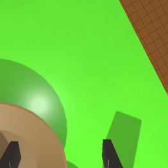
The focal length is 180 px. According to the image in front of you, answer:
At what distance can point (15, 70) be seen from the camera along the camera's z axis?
0.736 feet

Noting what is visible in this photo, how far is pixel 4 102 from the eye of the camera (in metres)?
0.197

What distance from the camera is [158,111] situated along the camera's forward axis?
0.261m

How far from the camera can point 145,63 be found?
259 millimetres

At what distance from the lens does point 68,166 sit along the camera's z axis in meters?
0.233
